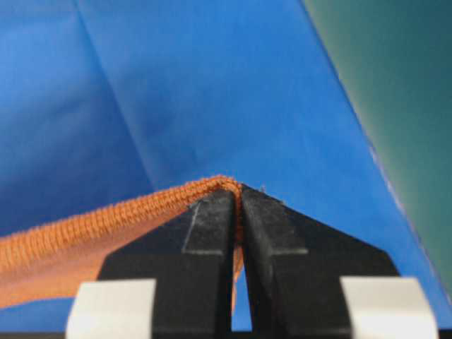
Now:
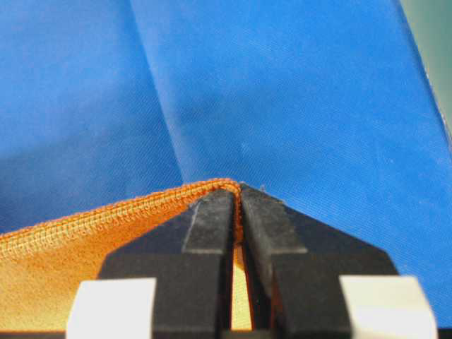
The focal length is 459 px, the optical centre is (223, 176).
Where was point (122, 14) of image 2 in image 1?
[85, 59]
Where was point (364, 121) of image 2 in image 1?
[290, 122]
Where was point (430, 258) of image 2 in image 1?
[353, 224]
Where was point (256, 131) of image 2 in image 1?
[203, 140]
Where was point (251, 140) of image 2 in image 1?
[200, 148]
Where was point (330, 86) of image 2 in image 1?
[260, 97]
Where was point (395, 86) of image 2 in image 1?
[313, 90]
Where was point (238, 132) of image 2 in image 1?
[188, 142]
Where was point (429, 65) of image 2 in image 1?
[340, 70]
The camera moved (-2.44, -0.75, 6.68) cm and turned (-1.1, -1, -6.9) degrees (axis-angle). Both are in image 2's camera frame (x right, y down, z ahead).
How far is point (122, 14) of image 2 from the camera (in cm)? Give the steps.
Match in image 1: (85, 59)
Lens distortion: small
With the camera's turn undone = (85, 59) rotated by (1.1, 1, 6.9) degrees = (109, 35)
Shift in y = 35 − 14 = 21 px
Pixels from centre = 35 − 176 = -141 px
Depth = (focal length × move down − pixels from centre × move ahead) ÷ shift = (459 × (-0.75) − (-141) × 6.68) ÷ 21 = (-344.25 − (-941.88)) ÷ 21 = 597.63 ÷ 21 = 28.5 cm
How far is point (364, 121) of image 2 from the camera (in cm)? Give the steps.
Match in image 1: (290, 122)
Lens distortion: small
With the camera's turn undone = (290, 122) rotated by (1.1, 1, 6.9) degrees = (305, 122)
Shift in x = 305 − 364 = -59 px
Pixels from centre = 305 − 223 = 82 px
Depth = (focal length × move right − pixels from centre × move ahead) ÷ shift = (459 × (-2.44) − 82 × 6.68) ÷ (-59) = (-1119.96 − 547.76) ÷ (-59) = -1667.72 ÷ (-59) = 28.3 cm
